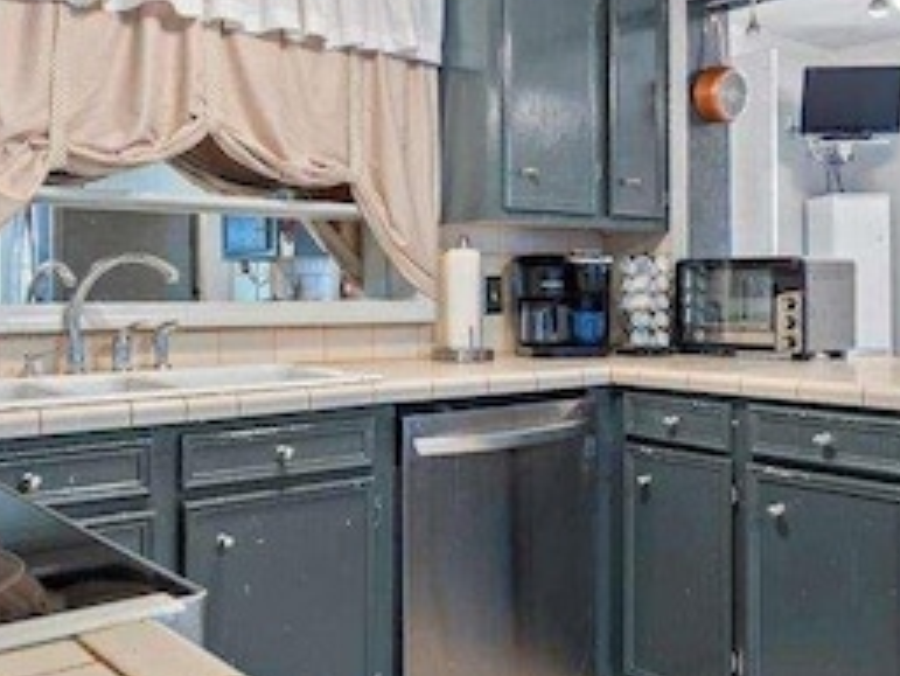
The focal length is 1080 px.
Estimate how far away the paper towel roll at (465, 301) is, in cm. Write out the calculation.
Edge pixels: (462, 245), (461, 357)
True size: about 32.5 cm
Apparent size = sqrt((462 - 461)^2 + (357 - 245)^2) = 112 px
Distance = focal length * true size / apparent size = 1080 * 32.5 / 112 = 313.4 cm
